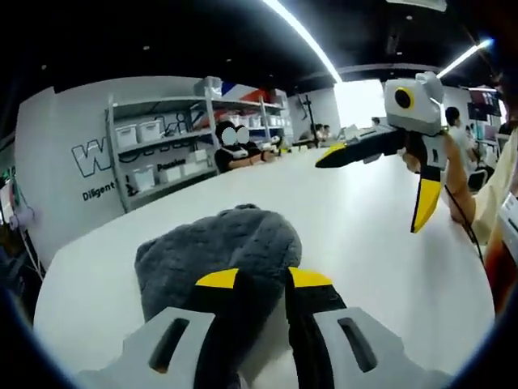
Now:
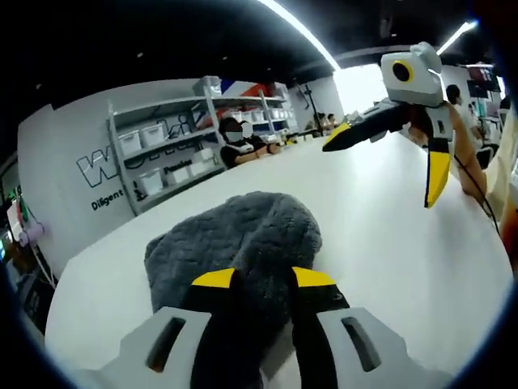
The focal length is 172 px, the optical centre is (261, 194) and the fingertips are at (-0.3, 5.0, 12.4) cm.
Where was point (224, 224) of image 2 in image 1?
[215, 237]
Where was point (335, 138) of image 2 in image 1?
[329, 155]
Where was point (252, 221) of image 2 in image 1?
[242, 237]
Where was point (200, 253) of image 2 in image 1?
[190, 264]
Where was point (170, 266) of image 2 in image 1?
[160, 273]
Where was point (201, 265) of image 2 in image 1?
[190, 276]
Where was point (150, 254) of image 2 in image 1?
[140, 257]
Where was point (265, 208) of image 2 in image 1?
[254, 225]
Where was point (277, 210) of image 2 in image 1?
[264, 227]
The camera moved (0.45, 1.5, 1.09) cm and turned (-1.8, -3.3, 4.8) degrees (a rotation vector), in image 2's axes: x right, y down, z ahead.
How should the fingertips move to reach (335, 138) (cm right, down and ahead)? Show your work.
Match in image 1: (329, 155)
Lens distortion: too large to triangulate
Depth ≈ 19.8 cm
Right of the camera ≈ 9.4 cm
Down from the camera ≈ -7.2 cm
Offset = (right, down, depth) - fingertips = (9.4, -7.2, 19.8) - (-0.3, 5.0, 12.4) = (9.7, -12.2, 7.4) cm
Between the fingers? no
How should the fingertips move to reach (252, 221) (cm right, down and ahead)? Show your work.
Match in image 1: (242, 237)
Lens distortion: too large to triangulate
Depth ≈ 18.1 cm
Right of the camera = (x - centre x) · depth / focal length = (252 - 261) · 18.1 / 172 = -0.9 cm
Down from the camera = (y - centre y) · depth / focal length = (221 - 194) · 18.1 / 172 = 2.8 cm
Offset = (right, down, depth) - fingertips = (-0.9, 2.8, 18.1) - (-0.3, 5.0, 12.4) = (-0.6, -2.2, 5.7) cm
Between the fingers? no
